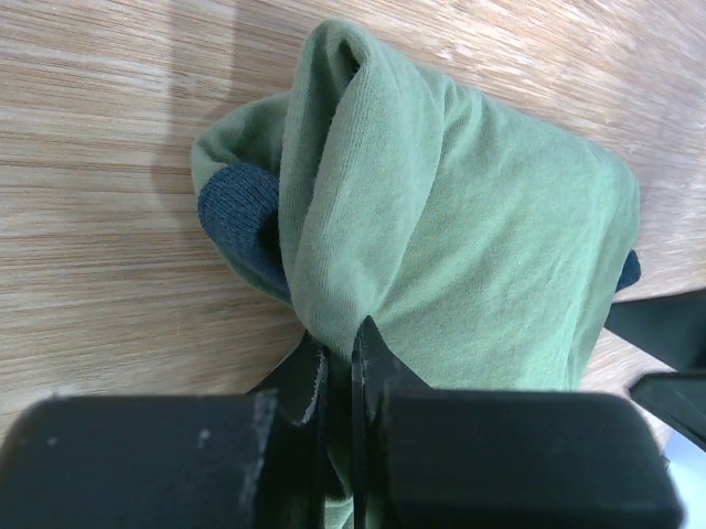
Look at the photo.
Operator: Camera-to-point (193, 291) range (inches)?
Robot: Approximately 4.8 inches
Operator: Along the viewing direction, how far away is point (306, 366) (inches)?
Robot: Approximately 3.8 inches
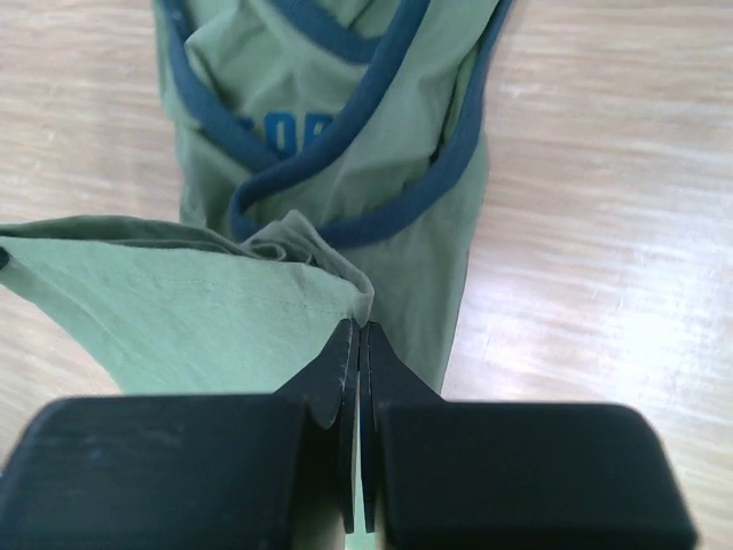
Operator: Camera-to-point (551, 297) range (inches)?
Robot: Approximately 9.2 inches
Operator: Along the viewing direction, how far away is point (491, 259) (inches)?
Robot: Approximately 9.4 inches
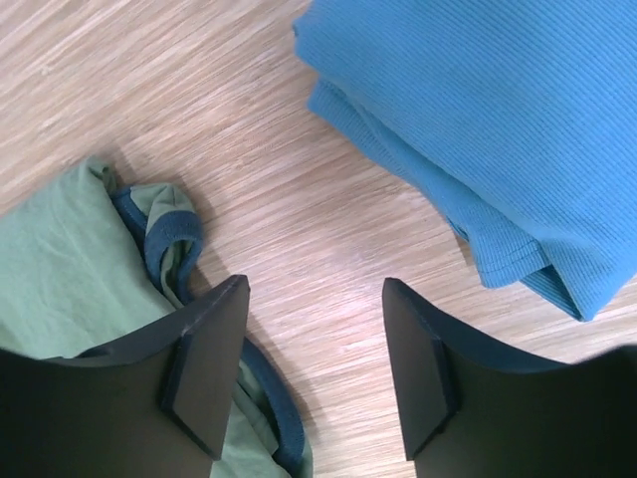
Operator: Camera-to-point (15, 305) range (inches)?
Robot: Approximately 8.8 inches
Operator: Along the viewing direction, how far away is point (508, 67) (inches)?
Robot: Approximately 5.2 inches
